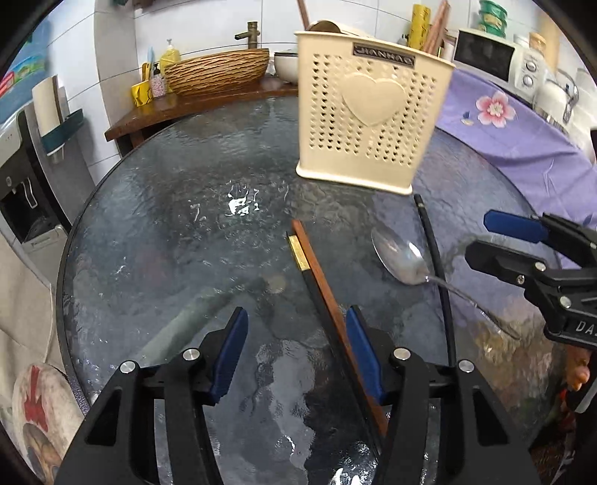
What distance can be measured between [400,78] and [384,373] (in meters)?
0.21

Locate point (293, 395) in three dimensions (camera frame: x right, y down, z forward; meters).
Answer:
(-0.003, 0.082, 0.112)

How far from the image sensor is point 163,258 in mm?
169

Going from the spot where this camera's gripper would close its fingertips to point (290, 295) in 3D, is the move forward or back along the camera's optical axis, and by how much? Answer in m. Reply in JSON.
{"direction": "forward", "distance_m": 0.023}

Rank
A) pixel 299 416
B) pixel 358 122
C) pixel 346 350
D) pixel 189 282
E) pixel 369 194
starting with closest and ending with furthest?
pixel 299 416
pixel 346 350
pixel 189 282
pixel 358 122
pixel 369 194

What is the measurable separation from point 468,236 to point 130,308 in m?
0.33

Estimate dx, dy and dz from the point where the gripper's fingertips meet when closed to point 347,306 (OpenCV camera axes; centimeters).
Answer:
(3.4, 0.2, 1.8)

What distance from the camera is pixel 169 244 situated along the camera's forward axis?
0.18 metres

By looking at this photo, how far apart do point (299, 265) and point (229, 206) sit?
0.10 m

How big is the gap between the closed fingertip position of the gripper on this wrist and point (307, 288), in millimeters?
29

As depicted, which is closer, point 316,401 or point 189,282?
point 316,401

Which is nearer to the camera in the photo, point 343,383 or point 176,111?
point 343,383

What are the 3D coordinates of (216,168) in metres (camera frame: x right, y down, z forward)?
(-0.101, -0.103, 0.258)

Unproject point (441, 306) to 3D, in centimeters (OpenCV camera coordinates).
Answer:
(11.0, 4.2, 14.8)

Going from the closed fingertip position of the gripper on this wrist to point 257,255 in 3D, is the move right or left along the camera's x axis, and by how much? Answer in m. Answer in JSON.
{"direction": "left", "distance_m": 0.031}

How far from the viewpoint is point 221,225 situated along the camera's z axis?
0.20m

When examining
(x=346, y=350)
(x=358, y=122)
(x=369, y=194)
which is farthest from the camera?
(x=369, y=194)

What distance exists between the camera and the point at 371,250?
181 mm

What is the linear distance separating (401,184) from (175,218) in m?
0.24

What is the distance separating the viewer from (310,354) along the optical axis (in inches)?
5.05

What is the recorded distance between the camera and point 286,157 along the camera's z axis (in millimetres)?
276

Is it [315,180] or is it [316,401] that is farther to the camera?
[315,180]

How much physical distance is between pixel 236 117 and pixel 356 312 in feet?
1.46

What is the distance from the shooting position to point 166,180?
9.61 inches

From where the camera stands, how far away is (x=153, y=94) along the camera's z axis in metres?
0.65

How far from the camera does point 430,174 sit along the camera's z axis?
27.5 cm

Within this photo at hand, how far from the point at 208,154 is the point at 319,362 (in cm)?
29.4
